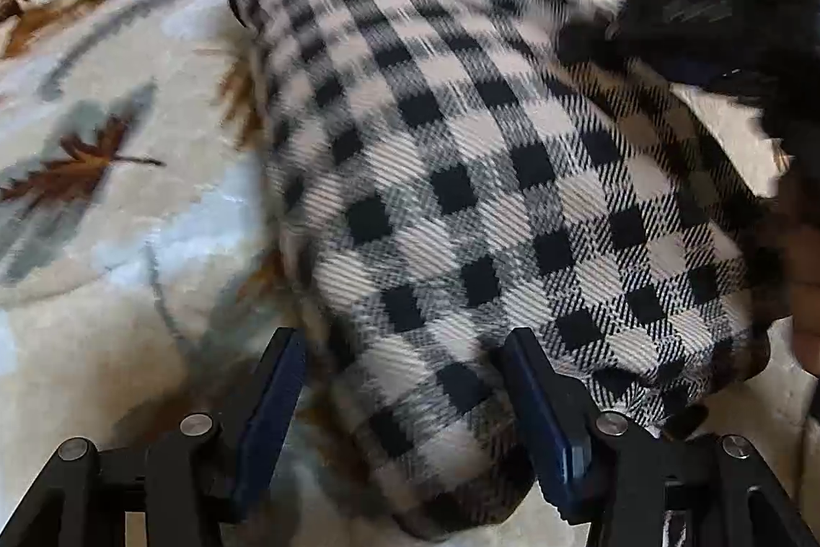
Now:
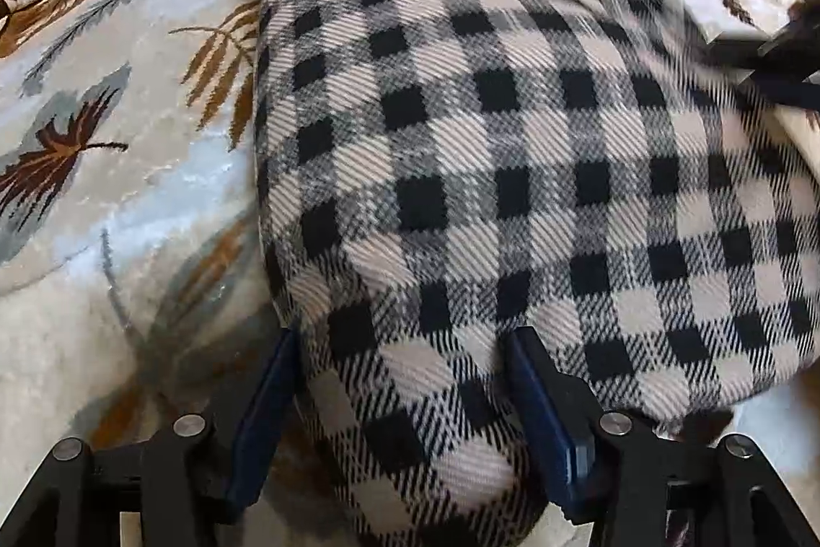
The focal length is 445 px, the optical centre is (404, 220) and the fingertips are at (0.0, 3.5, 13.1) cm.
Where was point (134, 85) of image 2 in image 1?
[161, 102]
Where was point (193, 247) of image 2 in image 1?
[240, 264]
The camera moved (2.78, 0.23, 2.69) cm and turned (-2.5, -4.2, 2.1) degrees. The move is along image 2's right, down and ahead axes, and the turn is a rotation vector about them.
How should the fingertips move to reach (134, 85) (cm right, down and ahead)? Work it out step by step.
In image 1: (161, 102)
Lens distortion: too large to triangulate
Depth: about 23.1 cm
Right of the camera: about -16.9 cm
Down from the camera: about -8.5 cm
Offset = (right, down, depth) - fingertips = (-16.9, -8.5, 23.1) - (0.0, 3.5, 13.1) = (-16.9, -12.0, 10.0) cm
If I closed now, would that point be between the fingertips? no
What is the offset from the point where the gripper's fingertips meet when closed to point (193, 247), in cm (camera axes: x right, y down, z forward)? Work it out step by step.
In image 1: (240, 264)
Lens distortion: too large to triangulate
Depth: about 16.6 cm
Right of the camera: about -8.6 cm
Down from the camera: about 1.1 cm
Offset = (right, down, depth) - fingertips = (-8.6, 1.1, 16.6) - (0.0, 3.5, 13.1) = (-8.6, -2.4, 3.5) cm
If I closed now, would that point be between the fingertips? no
